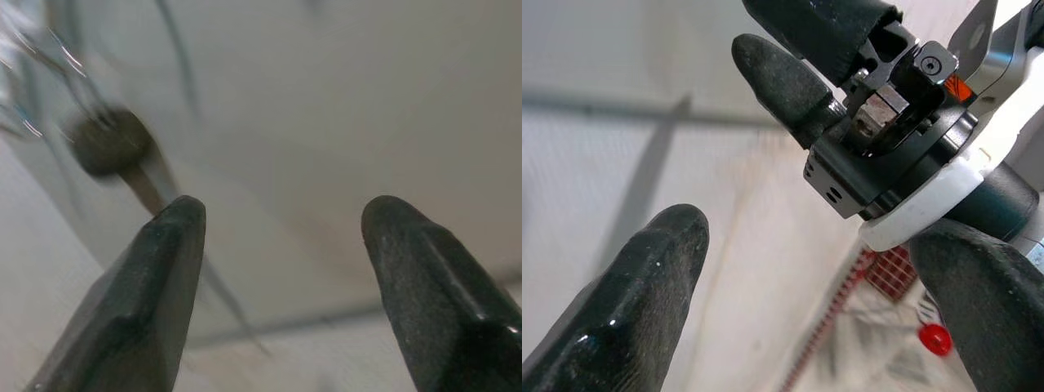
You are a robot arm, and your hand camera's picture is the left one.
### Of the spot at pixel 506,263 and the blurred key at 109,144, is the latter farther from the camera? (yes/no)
Yes

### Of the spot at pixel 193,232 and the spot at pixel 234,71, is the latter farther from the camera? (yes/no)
Yes

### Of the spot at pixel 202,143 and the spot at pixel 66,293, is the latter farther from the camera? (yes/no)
Yes

